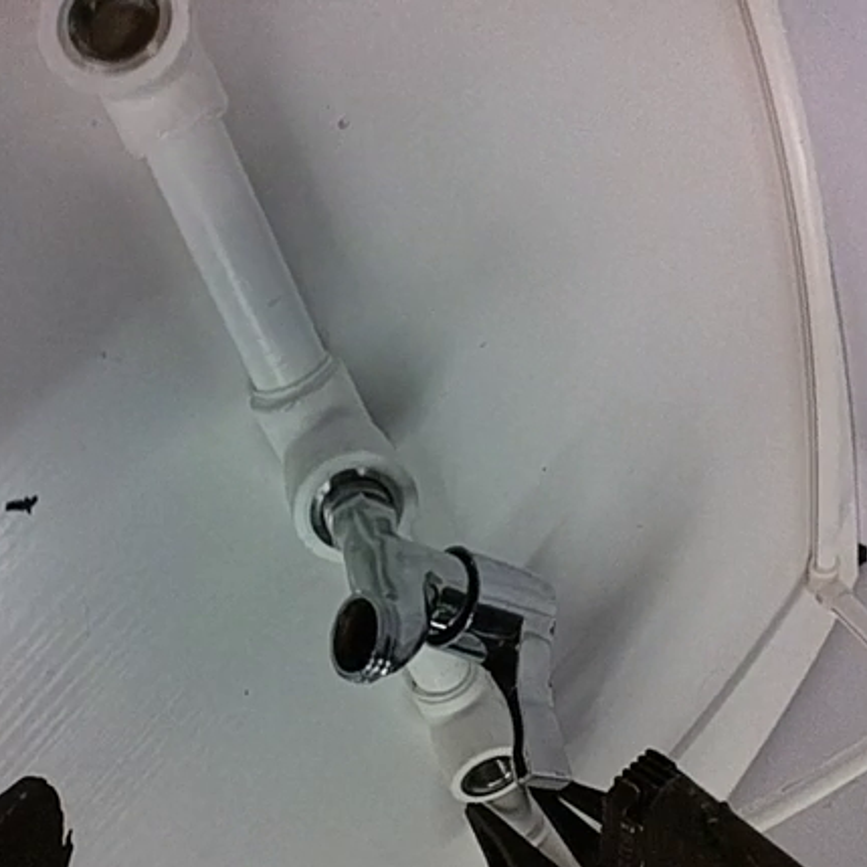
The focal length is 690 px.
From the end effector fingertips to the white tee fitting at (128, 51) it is one hundred sixty-nine millimetres.
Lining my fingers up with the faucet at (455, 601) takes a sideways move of twenty-four millimetres to the right.
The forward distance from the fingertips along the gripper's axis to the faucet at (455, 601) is eighty-four millimetres.
